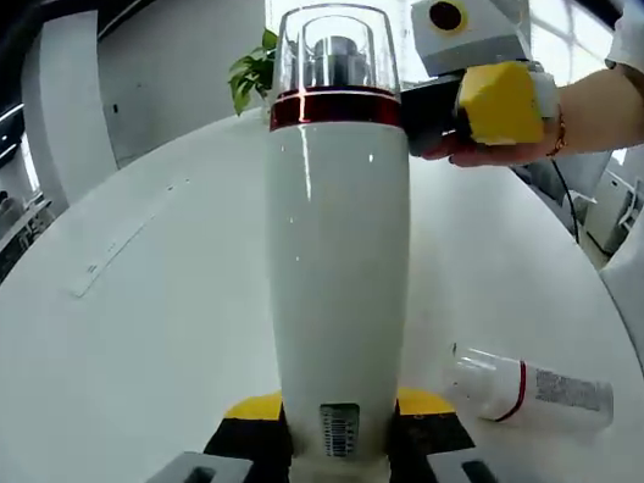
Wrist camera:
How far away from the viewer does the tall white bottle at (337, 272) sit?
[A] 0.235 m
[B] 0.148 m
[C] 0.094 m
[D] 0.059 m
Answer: D
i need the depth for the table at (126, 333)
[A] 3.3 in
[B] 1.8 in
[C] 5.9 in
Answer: C
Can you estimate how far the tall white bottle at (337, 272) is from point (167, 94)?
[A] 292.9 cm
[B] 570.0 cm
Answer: A
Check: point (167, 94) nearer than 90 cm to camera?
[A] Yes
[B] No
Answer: B
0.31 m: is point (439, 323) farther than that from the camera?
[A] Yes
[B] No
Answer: B
